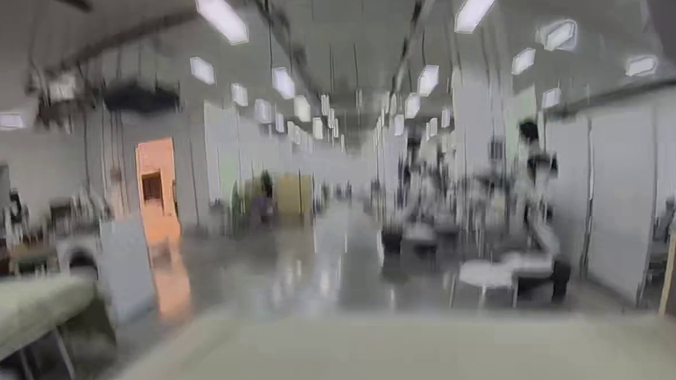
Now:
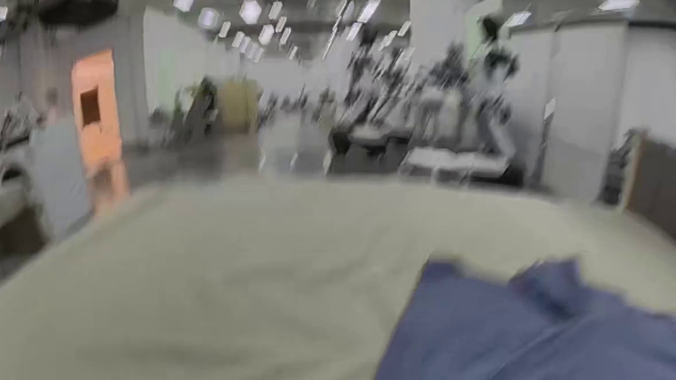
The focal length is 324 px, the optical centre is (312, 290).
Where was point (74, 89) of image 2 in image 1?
[137, 170]
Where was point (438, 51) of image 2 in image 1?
[481, 141]
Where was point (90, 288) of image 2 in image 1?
out of view
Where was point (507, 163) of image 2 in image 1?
[553, 260]
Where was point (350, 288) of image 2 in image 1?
out of view
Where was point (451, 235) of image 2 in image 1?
out of view
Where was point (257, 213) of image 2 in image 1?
[330, 363]
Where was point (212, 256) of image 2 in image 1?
out of view
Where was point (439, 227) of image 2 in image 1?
out of view
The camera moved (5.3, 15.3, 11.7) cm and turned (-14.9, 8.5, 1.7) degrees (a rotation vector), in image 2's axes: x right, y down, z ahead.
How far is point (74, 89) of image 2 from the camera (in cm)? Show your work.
Match in image 1: (137, 170)
Lens distortion: too large to triangulate
Estimated depth ≈ 513.7 cm
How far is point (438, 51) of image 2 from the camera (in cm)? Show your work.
Match in image 1: (481, 141)
Lens distortion: too large to triangulate
Estimated depth ≈ 454.7 cm
